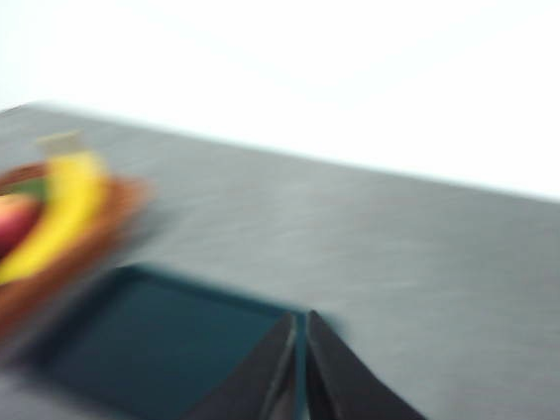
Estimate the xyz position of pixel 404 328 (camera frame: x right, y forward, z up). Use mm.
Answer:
(129, 455, -123)

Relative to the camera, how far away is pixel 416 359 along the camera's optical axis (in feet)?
1.39

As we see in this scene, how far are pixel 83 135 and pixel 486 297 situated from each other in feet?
2.33

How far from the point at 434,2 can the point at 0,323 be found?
60.9 centimetres

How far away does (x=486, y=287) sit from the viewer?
19.92 inches

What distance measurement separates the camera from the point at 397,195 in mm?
668

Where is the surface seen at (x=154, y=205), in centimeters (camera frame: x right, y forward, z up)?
(-17.8, 64.4, 0.6)

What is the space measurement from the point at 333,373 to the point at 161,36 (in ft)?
2.58

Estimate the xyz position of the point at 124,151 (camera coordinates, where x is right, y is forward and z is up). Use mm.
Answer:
(-265, 780, 101)

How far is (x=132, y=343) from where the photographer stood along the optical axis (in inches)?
17.25

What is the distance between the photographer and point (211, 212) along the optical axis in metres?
0.63

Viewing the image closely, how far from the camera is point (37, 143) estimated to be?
2.619 ft

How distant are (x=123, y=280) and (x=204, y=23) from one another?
1.444 ft

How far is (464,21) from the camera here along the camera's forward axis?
1.916 ft

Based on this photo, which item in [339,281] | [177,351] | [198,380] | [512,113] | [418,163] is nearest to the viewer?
[198,380]

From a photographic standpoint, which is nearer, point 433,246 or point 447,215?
point 433,246

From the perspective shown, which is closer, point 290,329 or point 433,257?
point 290,329

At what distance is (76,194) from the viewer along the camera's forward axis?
540 mm

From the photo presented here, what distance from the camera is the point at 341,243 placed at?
0.57 metres

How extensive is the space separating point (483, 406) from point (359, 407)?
1.228ft

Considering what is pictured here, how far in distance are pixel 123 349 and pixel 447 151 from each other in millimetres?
524

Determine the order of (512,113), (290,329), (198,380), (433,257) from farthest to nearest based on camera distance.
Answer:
(512,113) > (433,257) > (198,380) > (290,329)

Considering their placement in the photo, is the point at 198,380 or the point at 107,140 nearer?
the point at 198,380
